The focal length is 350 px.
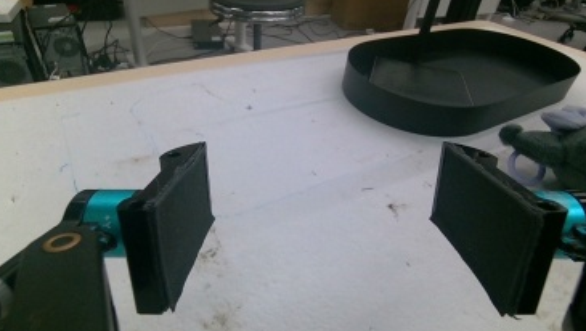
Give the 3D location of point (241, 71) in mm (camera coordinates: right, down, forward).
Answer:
(-55, -101, 374)

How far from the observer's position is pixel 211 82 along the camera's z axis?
0.349 m

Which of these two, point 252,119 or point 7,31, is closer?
point 252,119

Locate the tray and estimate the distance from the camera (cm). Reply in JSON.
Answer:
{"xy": [435, 114], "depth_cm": 28.9}

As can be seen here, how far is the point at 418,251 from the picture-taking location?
0.662 feet

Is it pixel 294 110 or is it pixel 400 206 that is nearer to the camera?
pixel 400 206

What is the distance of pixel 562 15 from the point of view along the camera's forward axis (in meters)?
3.191

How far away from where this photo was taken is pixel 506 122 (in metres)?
0.331

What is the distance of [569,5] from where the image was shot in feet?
11.097

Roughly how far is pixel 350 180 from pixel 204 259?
4.49 inches

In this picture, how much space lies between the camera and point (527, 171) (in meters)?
0.272

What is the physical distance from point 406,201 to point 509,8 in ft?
12.750

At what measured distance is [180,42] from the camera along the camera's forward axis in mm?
2131

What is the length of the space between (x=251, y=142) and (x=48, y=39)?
4.689 feet

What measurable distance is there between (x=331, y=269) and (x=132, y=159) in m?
0.158

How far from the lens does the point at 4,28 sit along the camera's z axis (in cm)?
116.8

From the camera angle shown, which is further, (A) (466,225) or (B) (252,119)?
(B) (252,119)

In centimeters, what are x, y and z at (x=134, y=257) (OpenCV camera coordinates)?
(-3.3, 1.9, 7.2)
